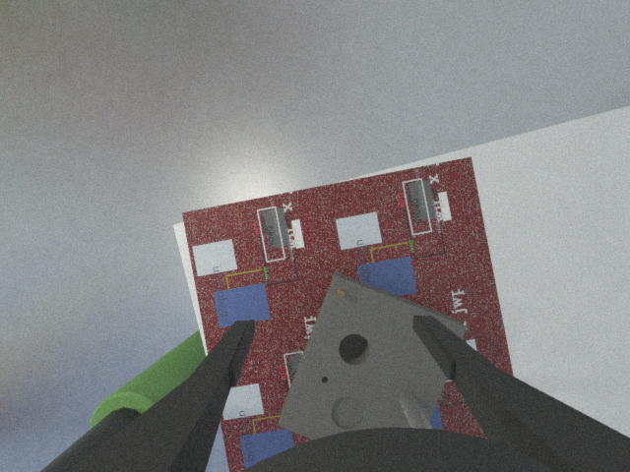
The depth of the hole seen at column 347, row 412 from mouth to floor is 0.4 centimetres.
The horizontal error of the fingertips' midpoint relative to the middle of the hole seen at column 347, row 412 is 14.7 centimetres.
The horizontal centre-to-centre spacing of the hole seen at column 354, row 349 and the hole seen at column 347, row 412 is 6.8 centimetres.
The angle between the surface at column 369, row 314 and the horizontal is 0 degrees.
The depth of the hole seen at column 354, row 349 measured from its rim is 2.8 centimetres.
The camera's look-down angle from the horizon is 88 degrees.
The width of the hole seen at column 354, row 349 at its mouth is 3.3 centimetres.
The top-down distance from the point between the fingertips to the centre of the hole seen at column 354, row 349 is 8.3 centimetres.
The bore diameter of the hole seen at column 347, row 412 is 3.5 centimetres.
